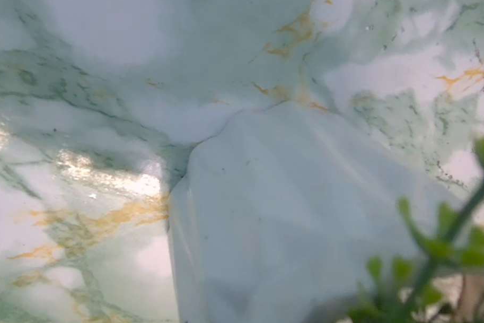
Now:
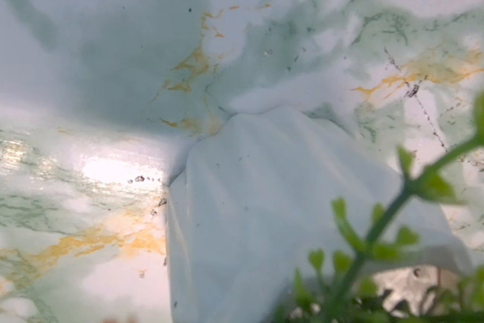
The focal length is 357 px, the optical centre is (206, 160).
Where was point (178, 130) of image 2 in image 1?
[268, 98]
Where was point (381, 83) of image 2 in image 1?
[463, 75]
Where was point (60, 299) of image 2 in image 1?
[110, 273]
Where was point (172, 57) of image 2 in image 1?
[279, 17]
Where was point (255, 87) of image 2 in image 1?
[351, 62]
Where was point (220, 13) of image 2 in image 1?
out of view
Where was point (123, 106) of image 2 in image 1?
[219, 64]
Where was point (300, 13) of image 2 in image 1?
out of view
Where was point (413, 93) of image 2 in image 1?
out of view
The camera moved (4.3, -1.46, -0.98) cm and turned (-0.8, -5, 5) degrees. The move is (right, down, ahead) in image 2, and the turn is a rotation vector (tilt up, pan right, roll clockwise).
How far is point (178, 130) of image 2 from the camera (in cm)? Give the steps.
In image 1: (268, 98)
Lens distortion: small
Corrected for the turn = (268, 98) rotated by (0.8, 5, -5) degrees = (295, 85)
Disparity in x = 295 - 178 = 117 px
Pixels from centre = 295 - 206 = 89 px
Depth = (focal length * move right - pixels from centre * move ahead) / disparity = (357 * 4.3 - 89 * (-0.98)) / 117 = (1535.1 - (-87.22)) / 117 = 1622.32 / 117 = 13.9 cm
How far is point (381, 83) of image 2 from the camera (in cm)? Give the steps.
In image 1: (463, 75)
Lens distortion: small, but non-square pixels can throw off triangulation
Depth ≈ 14.6 cm
